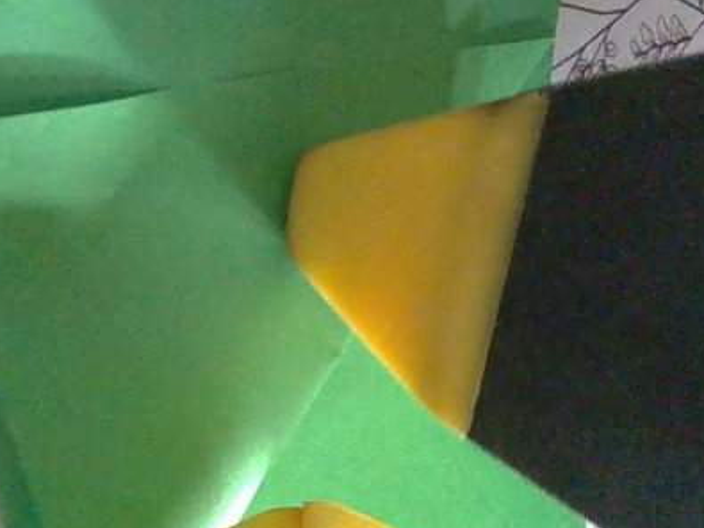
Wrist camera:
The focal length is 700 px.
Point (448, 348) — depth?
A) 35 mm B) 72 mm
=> B
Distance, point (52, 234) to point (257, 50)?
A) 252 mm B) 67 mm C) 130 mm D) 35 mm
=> D
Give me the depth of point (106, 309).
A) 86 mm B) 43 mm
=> A
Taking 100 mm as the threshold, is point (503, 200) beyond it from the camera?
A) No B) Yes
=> A
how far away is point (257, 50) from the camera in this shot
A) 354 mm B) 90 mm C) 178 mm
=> B
